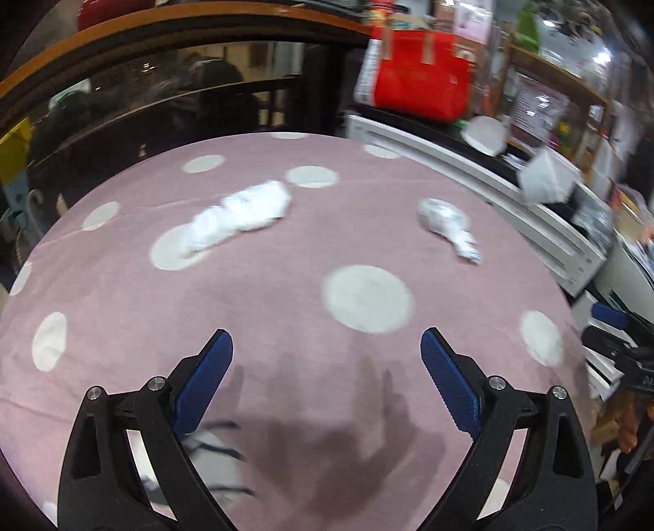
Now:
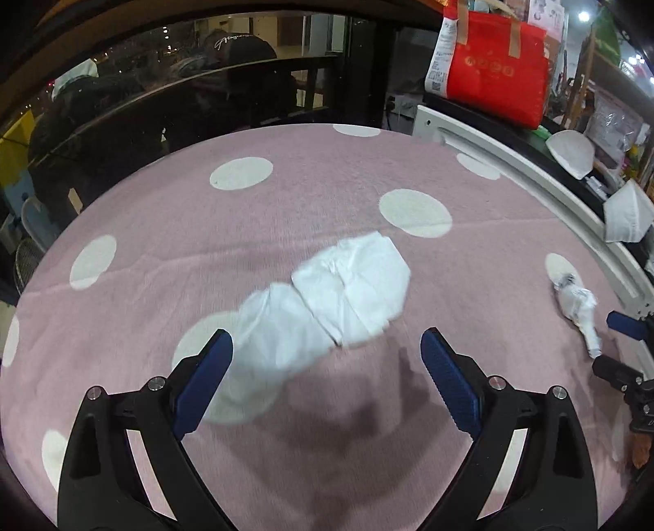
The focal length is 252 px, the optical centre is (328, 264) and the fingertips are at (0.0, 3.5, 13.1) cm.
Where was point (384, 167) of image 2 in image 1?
[300, 156]
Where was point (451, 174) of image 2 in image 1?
[352, 157]
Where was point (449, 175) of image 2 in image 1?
[350, 157]
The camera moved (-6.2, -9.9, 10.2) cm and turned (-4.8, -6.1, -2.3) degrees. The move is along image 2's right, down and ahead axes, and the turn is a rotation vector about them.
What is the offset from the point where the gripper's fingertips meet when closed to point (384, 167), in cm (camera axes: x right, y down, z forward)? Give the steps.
In image 1: (300, 156)
Lens distortion: too large to triangulate
Depth by eye ≈ 26.7 cm
Right of the camera ≈ 6.3 cm
Down from the camera ≈ -11.0 cm
Offset = (right, down, depth) - fingertips = (6.3, -11.0, 26.7) - (0.0, 3.5, 13.1) = (6.3, -14.5, 13.6) cm
Between the fingers? no
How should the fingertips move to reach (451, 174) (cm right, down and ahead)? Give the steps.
In image 1: (352, 157)
Lens distortion: too large to triangulate
Depth by eye ≈ 27.2 cm
Right of the camera ≈ 15.2 cm
Down from the camera ≈ -11.1 cm
Offset = (right, down, depth) - fingertips = (15.2, -11.1, 27.2) - (0.0, 3.5, 13.1) = (15.2, -14.6, 14.1) cm
Between the fingers? no
